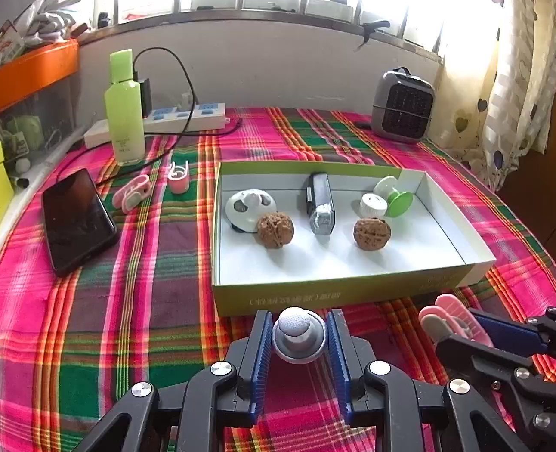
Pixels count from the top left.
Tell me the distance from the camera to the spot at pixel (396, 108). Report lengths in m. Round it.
0.41
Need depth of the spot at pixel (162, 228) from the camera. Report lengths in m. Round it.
0.22
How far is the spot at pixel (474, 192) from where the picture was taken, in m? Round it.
0.35
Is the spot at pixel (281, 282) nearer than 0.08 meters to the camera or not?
Nope
